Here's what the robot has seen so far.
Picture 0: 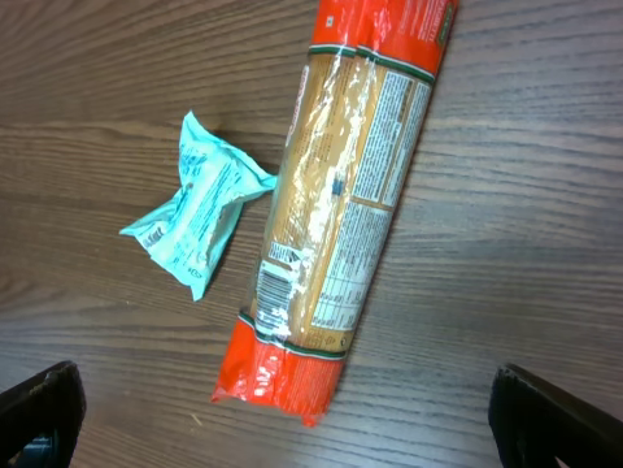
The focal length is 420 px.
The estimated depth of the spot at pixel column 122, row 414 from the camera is 37.9 cm.
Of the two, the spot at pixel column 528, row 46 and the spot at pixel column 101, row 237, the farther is the spot at pixel column 101, row 237.
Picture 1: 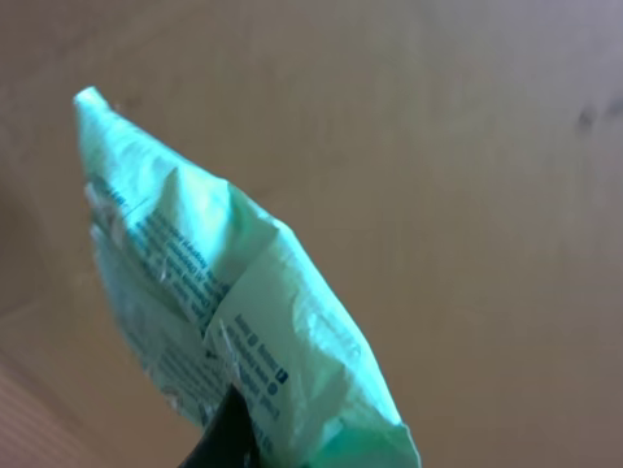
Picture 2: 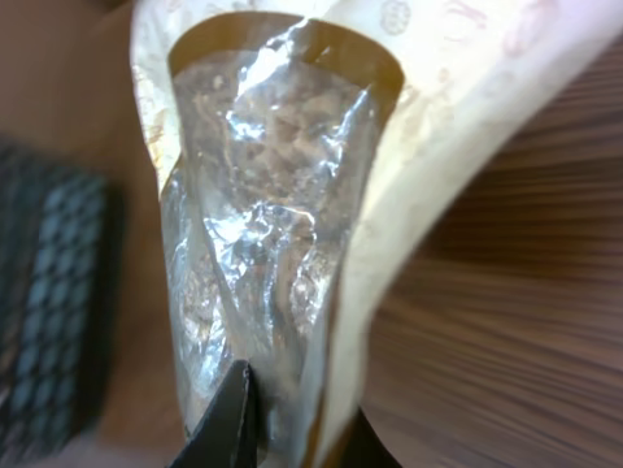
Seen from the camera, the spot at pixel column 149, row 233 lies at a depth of 50.0 cm.
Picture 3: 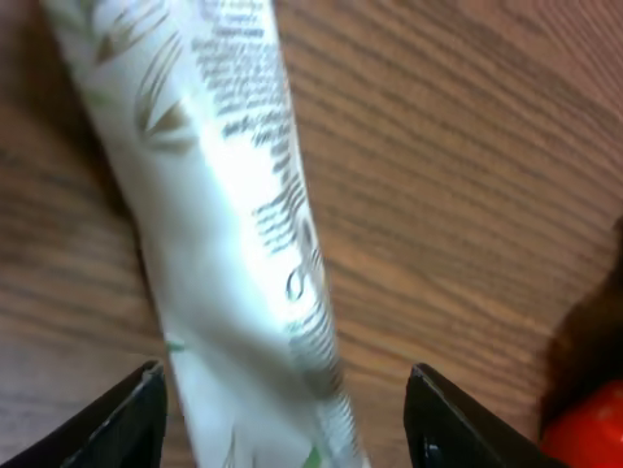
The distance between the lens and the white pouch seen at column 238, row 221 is 8.7 cm.
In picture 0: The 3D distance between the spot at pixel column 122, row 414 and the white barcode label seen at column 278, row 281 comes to 23.7 cm.
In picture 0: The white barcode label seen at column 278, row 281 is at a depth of 26.4 cm.
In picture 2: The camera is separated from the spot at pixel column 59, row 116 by 80.2 cm.
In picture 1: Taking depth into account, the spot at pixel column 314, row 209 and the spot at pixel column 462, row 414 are 28.4 cm apart.
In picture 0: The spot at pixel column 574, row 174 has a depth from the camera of 24.9 cm.
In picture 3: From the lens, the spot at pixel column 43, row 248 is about 10.2 cm away.
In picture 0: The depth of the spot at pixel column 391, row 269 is 28.8 cm.
